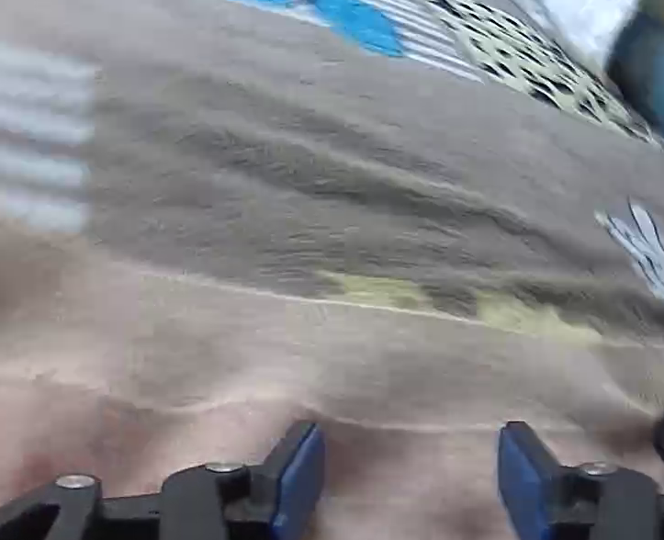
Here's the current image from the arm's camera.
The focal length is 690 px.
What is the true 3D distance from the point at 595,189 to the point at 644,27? 48.0 cm
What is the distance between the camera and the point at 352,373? 19.2 cm
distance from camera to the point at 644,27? 77.7 cm
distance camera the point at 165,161 23.8 cm
